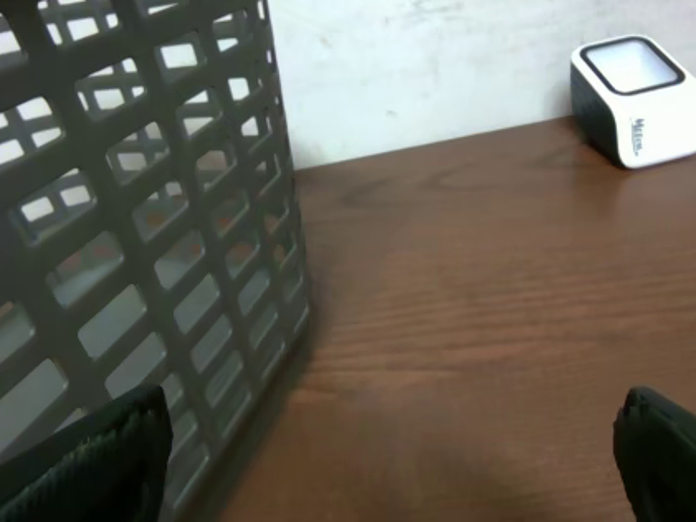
required lateral move for the grey lattice plastic basket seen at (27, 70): left
Hand cam up/down from the gripper axis for the grey lattice plastic basket: up
the grey lattice plastic basket distance along gripper axis: 0.081 metres
